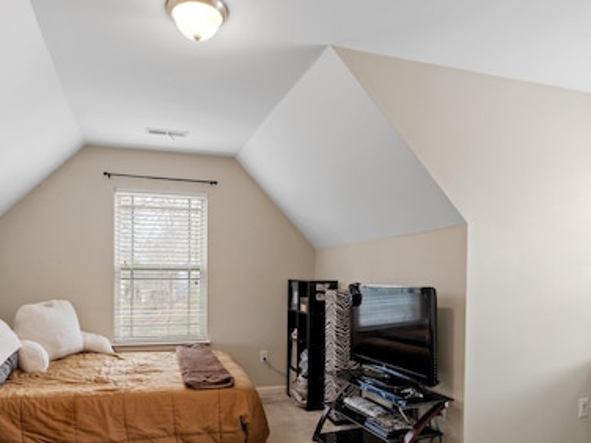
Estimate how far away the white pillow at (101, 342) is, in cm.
423.4
